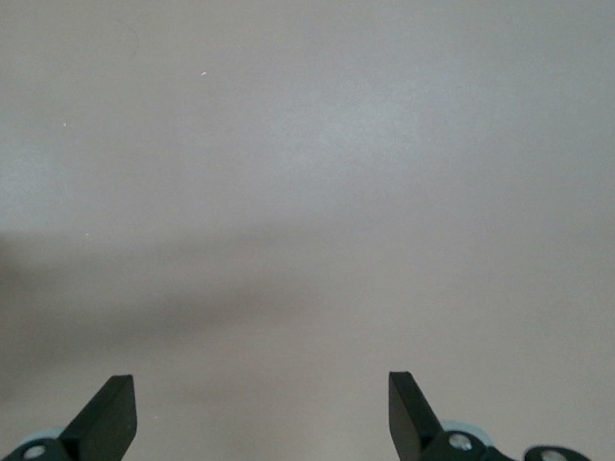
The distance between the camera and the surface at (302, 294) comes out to 0.613 meters.
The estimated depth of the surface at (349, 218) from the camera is 0.602 meters.
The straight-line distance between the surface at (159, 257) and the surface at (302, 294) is 0.208 meters.
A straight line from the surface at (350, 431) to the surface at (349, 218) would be 0.316 meters long.
